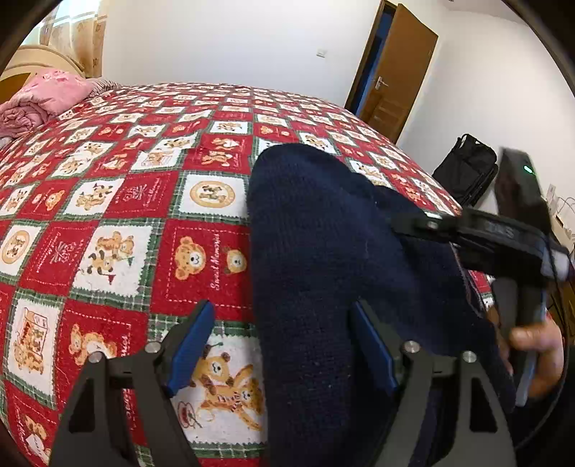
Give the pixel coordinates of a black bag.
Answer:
(467, 169)

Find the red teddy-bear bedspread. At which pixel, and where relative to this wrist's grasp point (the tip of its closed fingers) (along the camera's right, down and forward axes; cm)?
(125, 201), offset (-17.7, -8.4, 7.2)

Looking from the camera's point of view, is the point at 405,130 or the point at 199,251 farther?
the point at 405,130

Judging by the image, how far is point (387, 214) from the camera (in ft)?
0.666

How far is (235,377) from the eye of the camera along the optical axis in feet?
0.393

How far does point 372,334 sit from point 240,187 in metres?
0.224

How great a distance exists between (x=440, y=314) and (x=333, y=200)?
0.468ft

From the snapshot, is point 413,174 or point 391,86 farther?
point 391,86

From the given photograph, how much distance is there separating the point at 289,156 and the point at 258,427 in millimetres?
219

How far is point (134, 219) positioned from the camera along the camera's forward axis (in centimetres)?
18.7

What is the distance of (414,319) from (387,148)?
0.656m

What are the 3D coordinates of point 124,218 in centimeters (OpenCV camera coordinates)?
(-16.2, -2.8, 18.5)

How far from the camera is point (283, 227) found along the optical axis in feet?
0.483

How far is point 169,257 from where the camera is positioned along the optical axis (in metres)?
0.167

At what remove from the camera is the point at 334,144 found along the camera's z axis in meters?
0.476

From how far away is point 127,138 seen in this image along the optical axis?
0.321 m

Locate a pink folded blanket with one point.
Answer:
(43, 97)

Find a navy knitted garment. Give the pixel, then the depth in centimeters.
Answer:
(323, 252), 13.5 centimeters

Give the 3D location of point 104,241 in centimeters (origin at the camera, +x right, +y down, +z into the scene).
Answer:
(-16.8, -0.4, 16.0)

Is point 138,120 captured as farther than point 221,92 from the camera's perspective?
No

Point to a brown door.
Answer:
(399, 72)

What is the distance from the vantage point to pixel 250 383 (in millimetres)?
120
